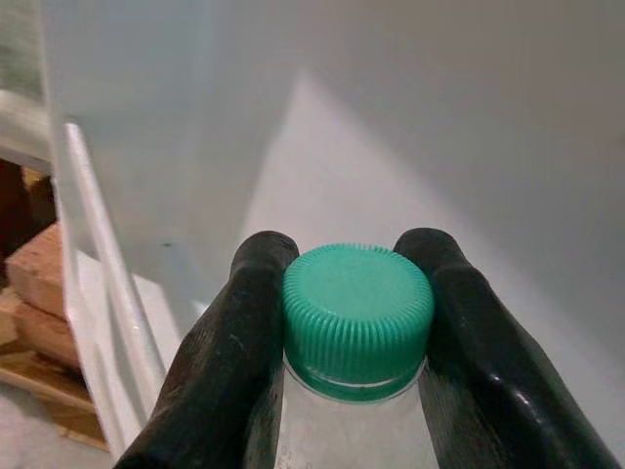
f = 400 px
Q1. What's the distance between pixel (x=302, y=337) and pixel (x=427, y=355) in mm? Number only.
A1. 25

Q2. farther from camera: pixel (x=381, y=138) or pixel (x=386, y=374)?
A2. pixel (x=381, y=138)

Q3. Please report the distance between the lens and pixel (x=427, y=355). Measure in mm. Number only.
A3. 74

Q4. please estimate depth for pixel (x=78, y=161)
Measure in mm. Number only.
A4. 211

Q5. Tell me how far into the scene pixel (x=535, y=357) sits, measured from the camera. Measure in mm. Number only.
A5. 61

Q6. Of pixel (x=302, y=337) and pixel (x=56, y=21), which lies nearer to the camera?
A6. pixel (x=302, y=337)

